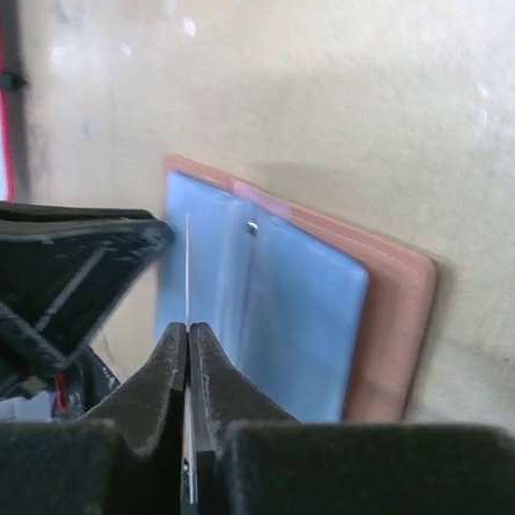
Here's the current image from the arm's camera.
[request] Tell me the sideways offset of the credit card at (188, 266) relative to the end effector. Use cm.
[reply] 0.1 left
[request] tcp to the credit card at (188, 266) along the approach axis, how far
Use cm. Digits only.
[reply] 7.6
